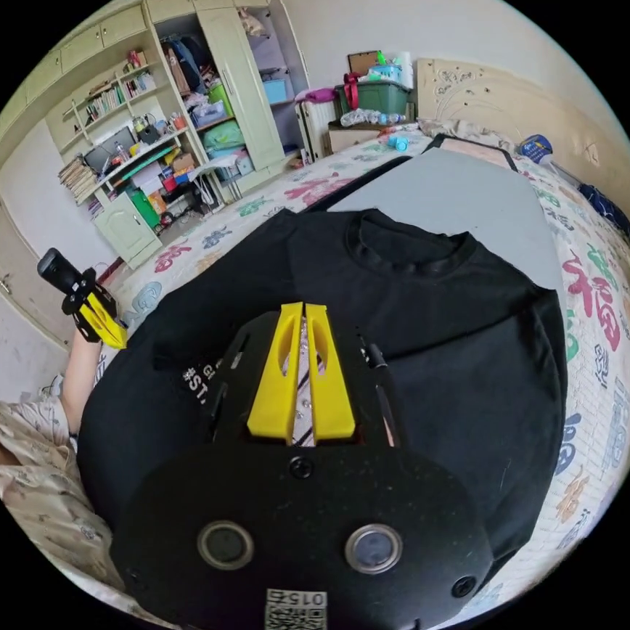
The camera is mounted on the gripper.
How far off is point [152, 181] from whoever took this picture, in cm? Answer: 190.8 cm.
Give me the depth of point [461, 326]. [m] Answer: 0.234 m.
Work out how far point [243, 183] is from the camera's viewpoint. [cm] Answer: 254.2 cm.
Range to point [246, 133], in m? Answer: 2.068 m.
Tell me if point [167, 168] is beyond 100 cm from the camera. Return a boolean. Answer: True
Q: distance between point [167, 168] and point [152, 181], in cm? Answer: 28.7 cm.
